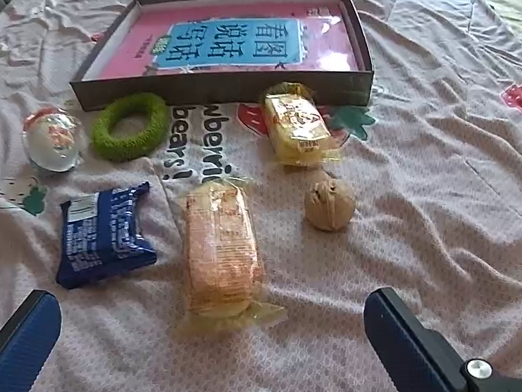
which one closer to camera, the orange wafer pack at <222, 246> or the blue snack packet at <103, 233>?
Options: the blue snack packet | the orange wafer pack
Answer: the orange wafer pack
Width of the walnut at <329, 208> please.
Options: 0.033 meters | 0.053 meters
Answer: 0.033 meters
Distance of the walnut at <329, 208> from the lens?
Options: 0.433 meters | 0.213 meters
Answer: 0.213 meters
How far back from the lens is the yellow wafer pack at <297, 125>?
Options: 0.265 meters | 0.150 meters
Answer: 0.265 meters
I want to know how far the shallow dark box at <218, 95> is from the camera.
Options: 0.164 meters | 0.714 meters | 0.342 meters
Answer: 0.342 meters
